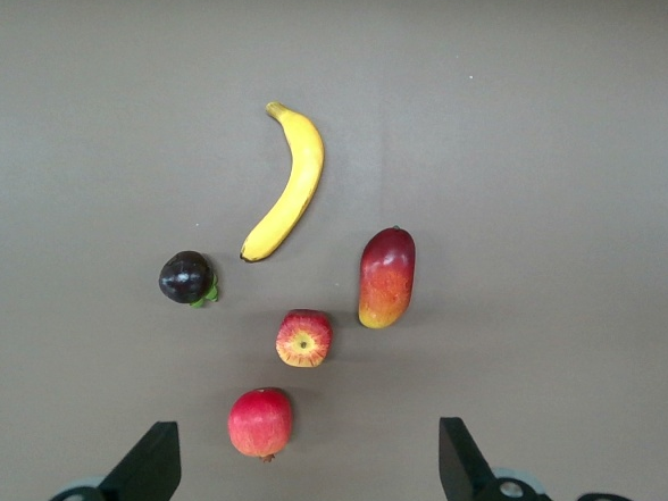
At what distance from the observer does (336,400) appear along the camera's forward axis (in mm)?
564

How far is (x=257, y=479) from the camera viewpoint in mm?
578

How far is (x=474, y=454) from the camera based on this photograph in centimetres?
12.0

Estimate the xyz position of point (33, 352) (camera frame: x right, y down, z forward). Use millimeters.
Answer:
(-392, 133, 570)

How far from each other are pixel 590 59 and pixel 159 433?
1.942ft

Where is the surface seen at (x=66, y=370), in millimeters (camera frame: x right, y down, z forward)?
(-350, 158, 572)

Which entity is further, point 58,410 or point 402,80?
point 58,410

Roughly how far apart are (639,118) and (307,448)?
0.58 meters

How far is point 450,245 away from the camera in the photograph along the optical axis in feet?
1.77

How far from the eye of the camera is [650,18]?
509 millimetres

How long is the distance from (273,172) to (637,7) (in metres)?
0.47

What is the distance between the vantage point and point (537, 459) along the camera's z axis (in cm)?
56.2

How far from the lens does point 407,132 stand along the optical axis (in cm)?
53.1

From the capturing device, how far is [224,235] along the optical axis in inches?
21.63

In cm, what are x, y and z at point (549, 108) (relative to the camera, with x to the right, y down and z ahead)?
(25.6, -16.9, 52.2)

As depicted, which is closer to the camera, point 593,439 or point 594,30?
point 594,30

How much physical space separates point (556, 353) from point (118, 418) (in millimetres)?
574

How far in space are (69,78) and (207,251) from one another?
26.4 cm

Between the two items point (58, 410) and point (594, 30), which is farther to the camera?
point (58, 410)

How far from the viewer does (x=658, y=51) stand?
1.681 ft

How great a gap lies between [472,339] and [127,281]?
442 millimetres
